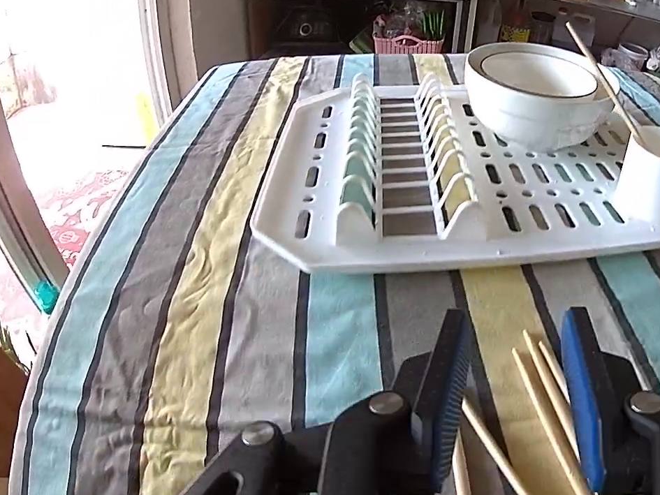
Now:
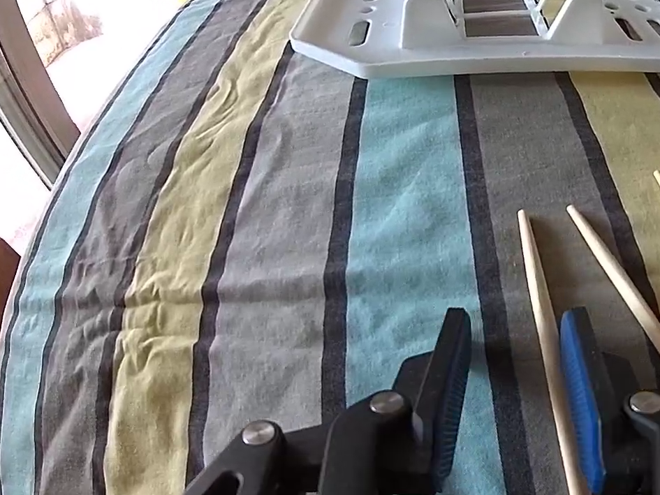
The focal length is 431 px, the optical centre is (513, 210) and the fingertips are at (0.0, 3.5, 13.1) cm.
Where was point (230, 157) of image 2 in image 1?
[213, 322]
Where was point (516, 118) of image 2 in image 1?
[417, 308]
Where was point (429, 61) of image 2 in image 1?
[355, 263]
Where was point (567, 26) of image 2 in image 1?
[459, 229]
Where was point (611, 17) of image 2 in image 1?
[499, 208]
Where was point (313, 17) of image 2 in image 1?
[265, 204]
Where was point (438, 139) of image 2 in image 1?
[362, 325]
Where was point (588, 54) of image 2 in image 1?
[474, 255]
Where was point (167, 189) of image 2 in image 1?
[166, 340]
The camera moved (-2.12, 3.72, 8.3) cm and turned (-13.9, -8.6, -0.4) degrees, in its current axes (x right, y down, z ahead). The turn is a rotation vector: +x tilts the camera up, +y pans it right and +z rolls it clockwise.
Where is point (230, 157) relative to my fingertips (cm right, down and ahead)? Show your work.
In image 1: (213, 322)
Lens distortion: too large to triangulate
Depth by eye ≈ 16.7 cm
Right of the camera ≈ -13.0 cm
Down from the camera ≈ -2.4 cm
From the fingertips = (right, down, depth) - fingertips = (-13.0, -2.4, 16.7) - (0.0, 3.5, 13.1) = (-13.0, -5.9, 3.6) cm
Between the fingers? no
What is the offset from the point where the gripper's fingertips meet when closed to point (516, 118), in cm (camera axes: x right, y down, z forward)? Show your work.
In image 1: (417, 308)
Lens distortion: too large to triangulate
Depth by eye ≈ 18.8 cm
Right of the camera = (x - centre x) * depth / focal length = (516 - 513) * 18.8 / 431 = 0.1 cm
Down from the camera = (y - centre y) * depth / focal length = (118 - 210) * 18.8 / 431 = -4.0 cm
From the fingertips = (right, down, depth) - fingertips = (0.1, -4.0, 18.8) - (0.0, 3.5, 13.1) = (0.1, -7.5, 5.7) cm
Between the fingers? no
